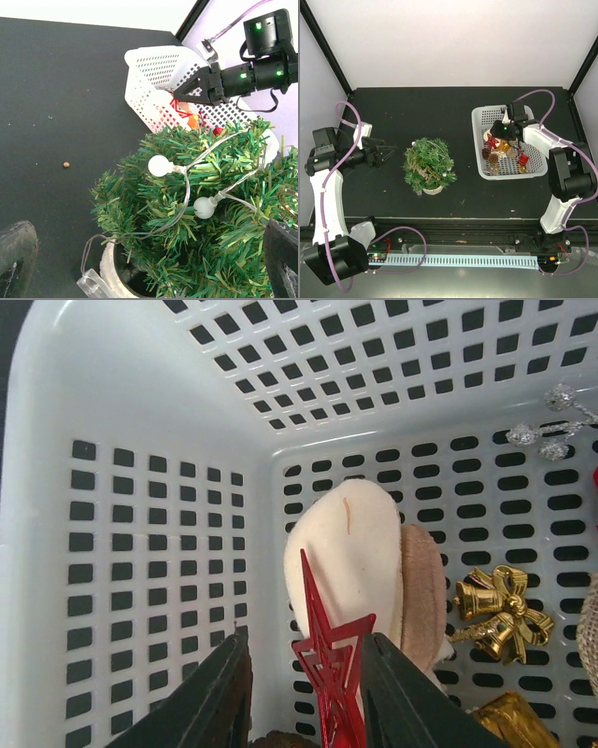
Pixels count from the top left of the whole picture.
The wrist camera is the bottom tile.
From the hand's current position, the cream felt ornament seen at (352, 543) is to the right.
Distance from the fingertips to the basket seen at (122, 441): 99 mm.
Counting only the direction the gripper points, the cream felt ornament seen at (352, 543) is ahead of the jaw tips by 36 mm.
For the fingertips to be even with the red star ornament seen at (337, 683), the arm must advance 12 mm.
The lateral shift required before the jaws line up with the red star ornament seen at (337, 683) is 10 mm to the right.
